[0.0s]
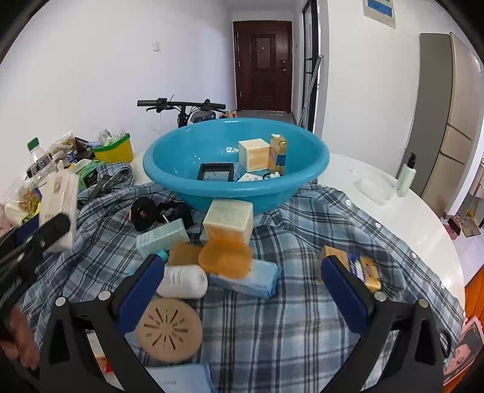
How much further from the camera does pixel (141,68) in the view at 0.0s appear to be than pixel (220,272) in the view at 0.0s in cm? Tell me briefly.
64.7 cm, approximately.

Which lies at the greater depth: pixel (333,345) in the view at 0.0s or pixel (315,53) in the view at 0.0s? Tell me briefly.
Pixel (315,53) in the view at 0.0s is further.

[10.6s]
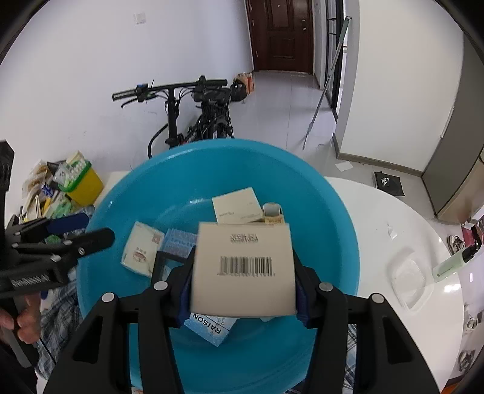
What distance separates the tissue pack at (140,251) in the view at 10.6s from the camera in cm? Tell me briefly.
23.8 cm, roughly.

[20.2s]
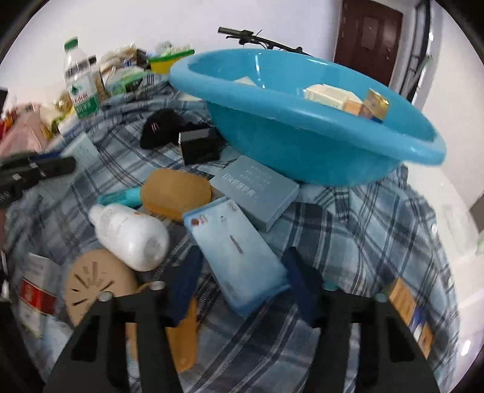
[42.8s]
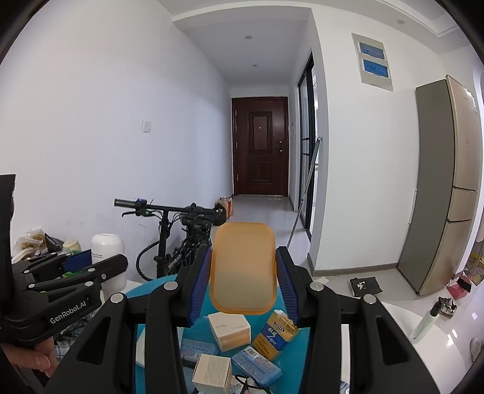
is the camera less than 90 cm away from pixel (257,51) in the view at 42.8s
No

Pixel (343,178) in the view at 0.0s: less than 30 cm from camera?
No

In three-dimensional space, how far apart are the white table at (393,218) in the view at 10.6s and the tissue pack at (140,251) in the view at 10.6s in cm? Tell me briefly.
It comes to 43.5 cm.

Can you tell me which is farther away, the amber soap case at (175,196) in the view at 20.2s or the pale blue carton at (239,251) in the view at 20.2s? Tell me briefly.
The amber soap case is the farther one.

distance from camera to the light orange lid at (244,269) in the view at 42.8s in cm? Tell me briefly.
Maybe 10.1 cm.

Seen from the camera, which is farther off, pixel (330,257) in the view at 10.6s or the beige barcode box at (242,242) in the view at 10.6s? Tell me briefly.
That would be pixel (330,257) in the view at 10.6s.

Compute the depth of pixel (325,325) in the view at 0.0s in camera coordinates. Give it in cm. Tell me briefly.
It's 16.0 cm away.

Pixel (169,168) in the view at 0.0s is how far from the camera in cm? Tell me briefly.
Depth: 34.9 cm.

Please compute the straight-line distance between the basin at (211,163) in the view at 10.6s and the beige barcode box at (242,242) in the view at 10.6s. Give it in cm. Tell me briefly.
roughly 21.9 cm

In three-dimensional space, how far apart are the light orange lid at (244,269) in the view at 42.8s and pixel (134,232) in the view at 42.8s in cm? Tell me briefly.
Straight line: 118.6 cm.

